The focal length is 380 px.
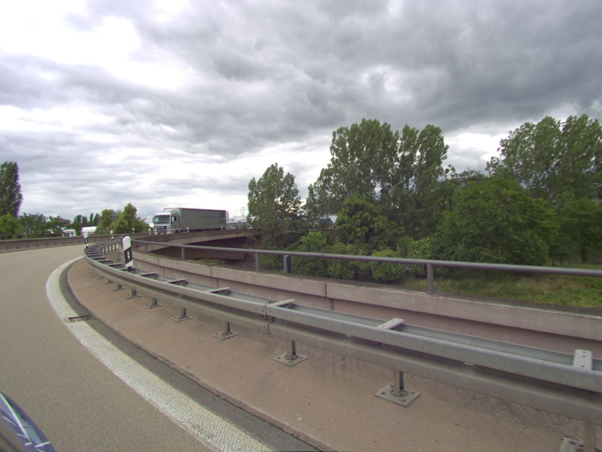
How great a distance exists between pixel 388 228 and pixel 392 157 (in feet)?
63.6

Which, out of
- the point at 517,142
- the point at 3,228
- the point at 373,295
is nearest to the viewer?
the point at 373,295

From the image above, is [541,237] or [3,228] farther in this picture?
[3,228]

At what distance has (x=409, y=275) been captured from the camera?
163 feet

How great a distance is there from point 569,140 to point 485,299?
38716mm

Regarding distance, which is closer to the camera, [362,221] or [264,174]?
[362,221]

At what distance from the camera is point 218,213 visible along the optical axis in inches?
2389

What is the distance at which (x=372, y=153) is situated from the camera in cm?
5616

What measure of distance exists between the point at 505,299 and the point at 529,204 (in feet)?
42.6

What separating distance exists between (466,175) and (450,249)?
71.5ft

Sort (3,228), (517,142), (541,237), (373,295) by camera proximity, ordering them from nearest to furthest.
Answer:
(373,295) → (541,237) → (3,228) → (517,142)

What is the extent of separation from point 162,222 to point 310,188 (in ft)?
92.9

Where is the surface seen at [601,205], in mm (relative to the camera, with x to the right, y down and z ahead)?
(45638, -2971, 55987)

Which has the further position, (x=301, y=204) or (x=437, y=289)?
(x=301, y=204)

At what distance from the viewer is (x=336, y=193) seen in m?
62.4

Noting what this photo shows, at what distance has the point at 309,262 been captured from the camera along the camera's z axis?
46.5 meters

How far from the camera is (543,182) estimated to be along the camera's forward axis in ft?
207

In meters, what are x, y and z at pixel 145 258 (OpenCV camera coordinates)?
(-4.29, 0.87, 10.49)

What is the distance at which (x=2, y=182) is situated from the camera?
69.0 metres

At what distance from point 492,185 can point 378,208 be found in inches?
561

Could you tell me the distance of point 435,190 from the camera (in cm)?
5404

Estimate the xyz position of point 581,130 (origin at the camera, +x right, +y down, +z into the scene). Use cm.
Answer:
(4092, -1350, 5372)

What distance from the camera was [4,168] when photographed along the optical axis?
69.6m
